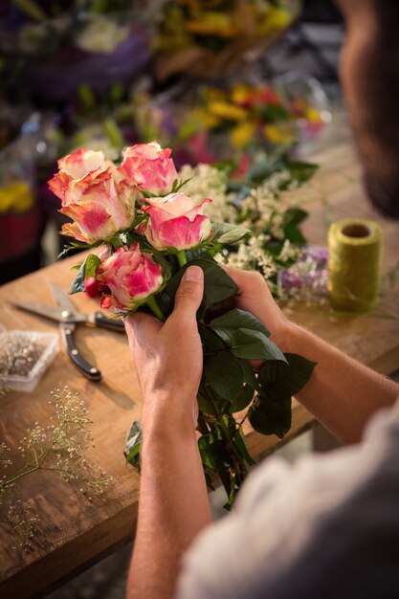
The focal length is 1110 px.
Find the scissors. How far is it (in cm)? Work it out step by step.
Pixel: (70, 325)
Edge pixels: (11, 301), (101, 375)
Size in the image = √((101 - 11)² + (375 - 301)²) = 117 px
Actual size ≈ 15.4 cm
Depth = focal length · actual size / size in the image = 1110 · 15.4 / 117 = 146.1 cm
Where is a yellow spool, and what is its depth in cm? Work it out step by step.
Pixel: (354, 264)
Edge pixels: (352, 311), (356, 218)
Size in the image = √((356 - 352)² + (311 - 218)²) = 93 px
Actual size ≈ 12.3 cm
Depth = focal length · actual size / size in the image = 1110 · 12.3 / 93 = 146.8 cm
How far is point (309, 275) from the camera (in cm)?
151.3
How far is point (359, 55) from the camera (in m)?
1.002
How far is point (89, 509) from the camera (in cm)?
121.8
